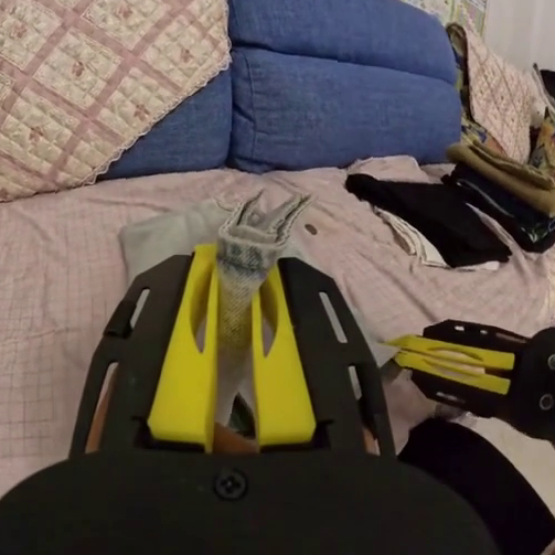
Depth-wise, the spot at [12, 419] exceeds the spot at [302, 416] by 28 centimeters.
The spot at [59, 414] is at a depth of 39 centimeters.
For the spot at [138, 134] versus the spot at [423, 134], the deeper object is the spot at [423, 134].
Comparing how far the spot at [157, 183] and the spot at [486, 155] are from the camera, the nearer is the spot at [157, 183].
